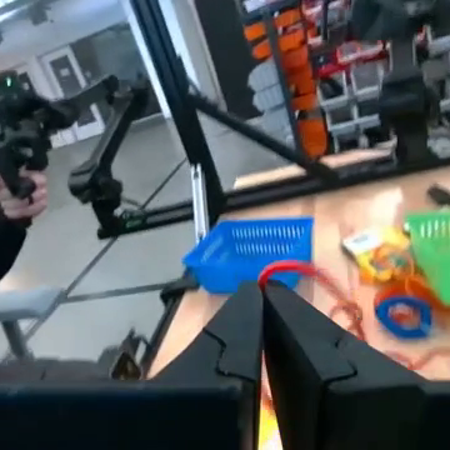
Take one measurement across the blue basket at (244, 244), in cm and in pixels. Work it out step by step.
Physical span ≈ 17.0 cm
Edges: (192, 271), (312, 221)
Apparent span = √((312 - 192)² + (271 - 221)²) = 130 px
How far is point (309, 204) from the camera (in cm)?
70.2
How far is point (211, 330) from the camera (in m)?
0.073
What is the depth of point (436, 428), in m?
0.035
